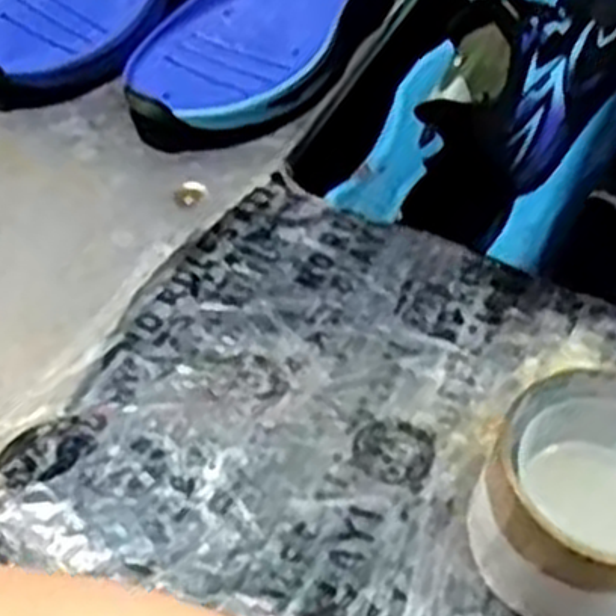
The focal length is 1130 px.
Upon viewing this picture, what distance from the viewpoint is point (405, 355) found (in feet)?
1.578

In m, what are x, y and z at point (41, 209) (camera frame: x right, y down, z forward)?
(-0.127, -0.047, 0.538)

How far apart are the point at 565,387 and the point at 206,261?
17.9 centimetres

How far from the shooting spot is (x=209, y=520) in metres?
0.424

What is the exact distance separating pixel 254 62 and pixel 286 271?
14.1 centimetres

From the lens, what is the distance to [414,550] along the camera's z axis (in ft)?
1.372

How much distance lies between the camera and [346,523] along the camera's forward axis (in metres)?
0.427

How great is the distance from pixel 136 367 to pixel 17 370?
5.0 cm

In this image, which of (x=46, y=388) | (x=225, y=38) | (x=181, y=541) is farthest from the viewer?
(x=225, y=38)

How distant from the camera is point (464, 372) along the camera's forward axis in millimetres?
476

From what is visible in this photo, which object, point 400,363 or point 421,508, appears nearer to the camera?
point 421,508

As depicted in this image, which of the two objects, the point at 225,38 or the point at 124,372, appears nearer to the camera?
the point at 124,372

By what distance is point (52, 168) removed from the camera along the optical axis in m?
0.557

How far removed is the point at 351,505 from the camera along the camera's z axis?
0.434 m

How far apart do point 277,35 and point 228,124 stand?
0.072 meters

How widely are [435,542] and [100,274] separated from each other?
0.196 meters

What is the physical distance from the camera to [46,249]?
1.706 feet

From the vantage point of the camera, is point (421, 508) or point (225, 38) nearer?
point (421, 508)

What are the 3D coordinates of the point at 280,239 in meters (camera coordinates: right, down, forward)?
(-0.013, -0.032, 0.525)

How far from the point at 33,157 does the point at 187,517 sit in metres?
0.224

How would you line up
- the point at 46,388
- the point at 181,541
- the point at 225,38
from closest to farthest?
1. the point at 181,541
2. the point at 46,388
3. the point at 225,38

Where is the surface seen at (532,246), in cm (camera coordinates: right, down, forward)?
(12.1, -3.3, 60.8)

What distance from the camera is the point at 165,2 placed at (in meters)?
0.612
